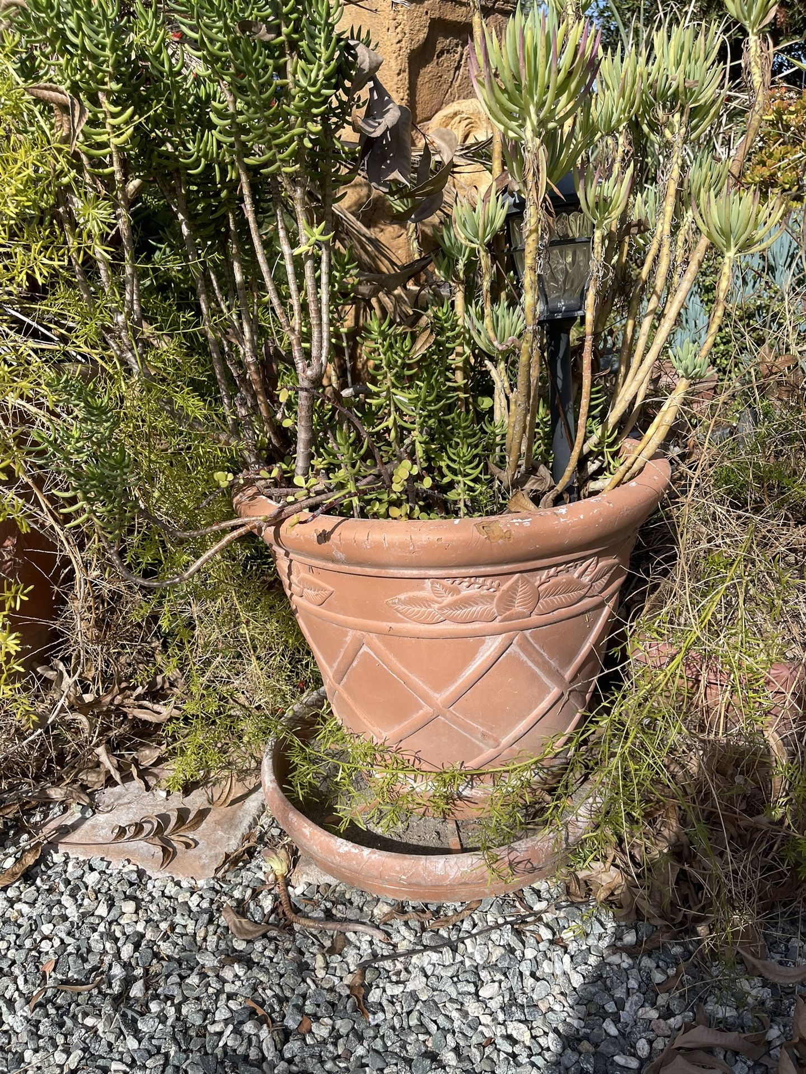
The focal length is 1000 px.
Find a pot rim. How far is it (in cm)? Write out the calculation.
Position in the image: (469, 531)
Opposite edges: (272, 543), (659, 502)
Size in the image = √((659 - 272)² + (543 - 502)²) = 389 px
Actual size ≈ 35.6 cm
Depth = focal length × actual size / size in the image = 1000 × 35.6 / 389 = 91.5 cm
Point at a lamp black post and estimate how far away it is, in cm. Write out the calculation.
Position in the image: (558, 302)
Opposite edges: (561, 179), (571, 498)
Size in the image = √((571 - 561)² + (498 - 179)²) = 319 px
Actual size ≈ 32.0 cm
Depth = focal length × actual size / size in the image = 1000 × 32.0 / 319 = 100.3 cm
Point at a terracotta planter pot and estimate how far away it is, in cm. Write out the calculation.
Position in the image: (462, 617)
Opposite edges: (308, 640), (617, 598)
Size in the image = √((617 - 308)² + (640 - 598)²) = 312 px
Actual size ≈ 30.4 cm
Depth = focal length × actual size / size in the image = 1000 × 30.4 / 312 = 97.4 cm
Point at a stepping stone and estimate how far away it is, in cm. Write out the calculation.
Position in the image: (165, 819)
Opposite edges: (56, 843), (256, 819)
Size in the image = √((256 - 56)² + (843 - 819)²) = 201 px
Actual size ≈ 23.6 cm
Depth = focal length × actual size / size in the image = 1000 × 23.6 / 201 = 117.4 cm
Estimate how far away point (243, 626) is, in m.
1.165
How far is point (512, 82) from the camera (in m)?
0.755
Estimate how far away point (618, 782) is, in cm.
94.9
